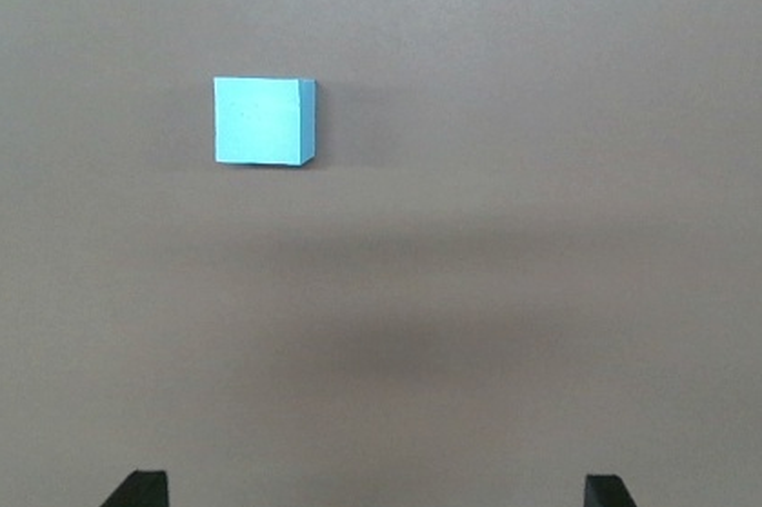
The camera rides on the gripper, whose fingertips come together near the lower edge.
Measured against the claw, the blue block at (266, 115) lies left.
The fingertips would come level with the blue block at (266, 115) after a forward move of 0.35 m.
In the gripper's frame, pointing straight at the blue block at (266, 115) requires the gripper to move up.
